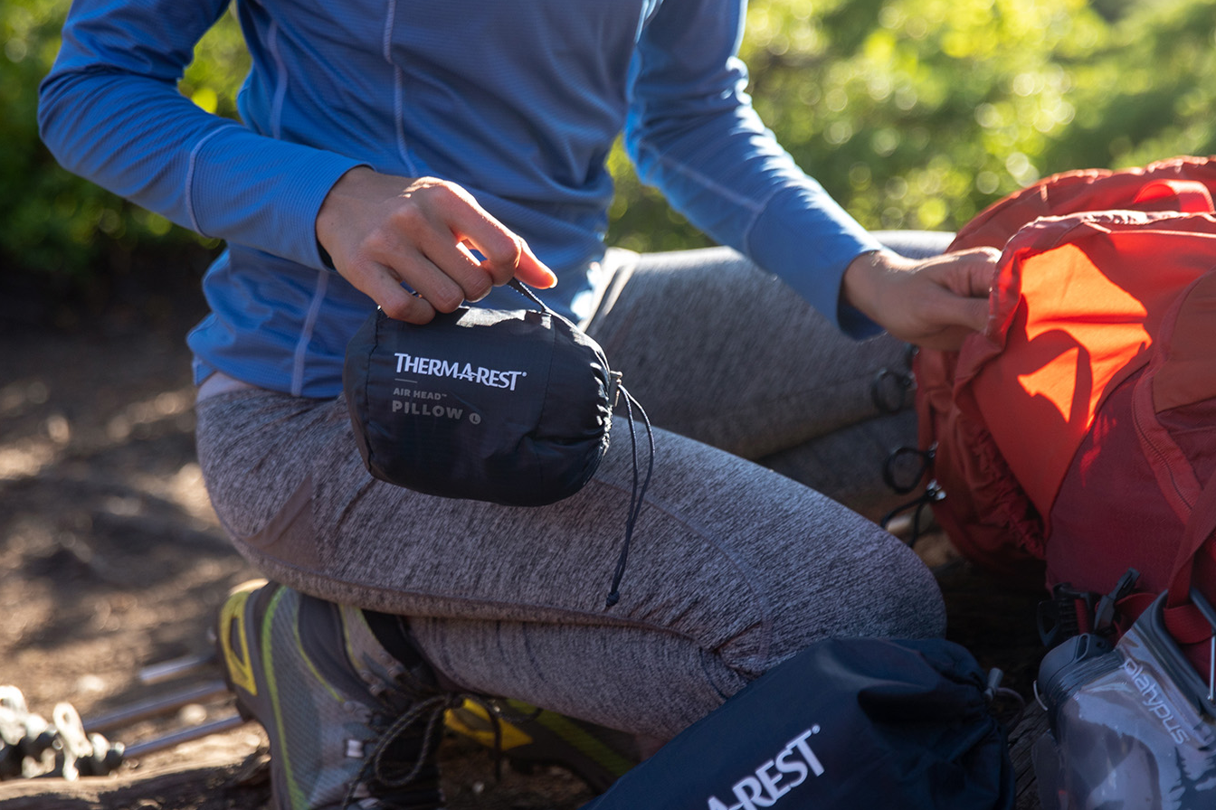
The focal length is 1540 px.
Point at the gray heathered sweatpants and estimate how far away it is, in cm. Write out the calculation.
Pixel: (692, 521)
Endpoints: (243, 553), (914, 436)
Span in the image = sqrt((914 - 243)**2 + (553 - 436)**2) = 681 px
True span ~ 40.1 cm
Depth = focal length * true span / span in the image = 1540 * 40.1 / 681 = 90.7 cm
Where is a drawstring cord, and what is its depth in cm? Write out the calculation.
Pixel: (634, 460)
Endpoints: (513, 278), (618, 603)
Span in the image = sqrt((618 - 513)**2 + (603 - 278)**2) = 342 px
True span ~ 19.6 cm
Depth = focal length * true span / span in the image = 1540 * 19.6 / 342 = 88.3 cm
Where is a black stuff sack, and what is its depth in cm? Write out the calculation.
Pixel: (479, 403)
Endpoints: (346, 390), (610, 413)
Span in the image = sqrt((610 - 346)**2 + (413 - 390)**2) = 265 px
True span ~ 13.6 cm
Depth = focal length * true span / span in the image = 1540 * 13.6 / 265 = 79.0 cm
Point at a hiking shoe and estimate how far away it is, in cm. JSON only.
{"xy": [349, 747], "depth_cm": 96.6}
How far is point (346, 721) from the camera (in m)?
0.966
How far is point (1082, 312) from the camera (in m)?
0.880
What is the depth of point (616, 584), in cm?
87.4
